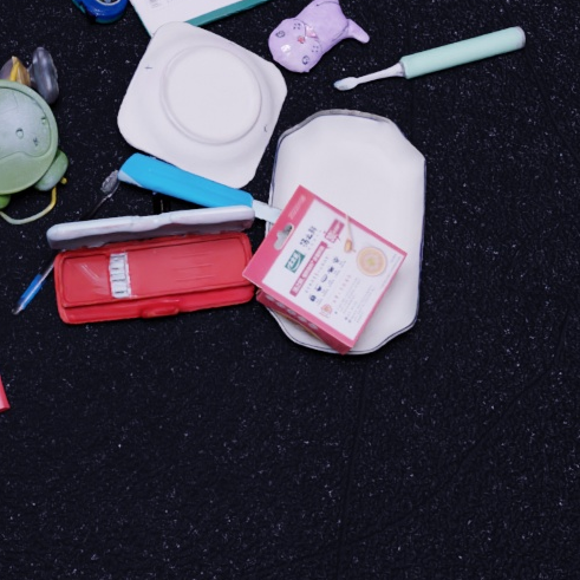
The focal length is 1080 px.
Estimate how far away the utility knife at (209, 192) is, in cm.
111.6
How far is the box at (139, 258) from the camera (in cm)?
106.0
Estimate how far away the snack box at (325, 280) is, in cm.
106.3
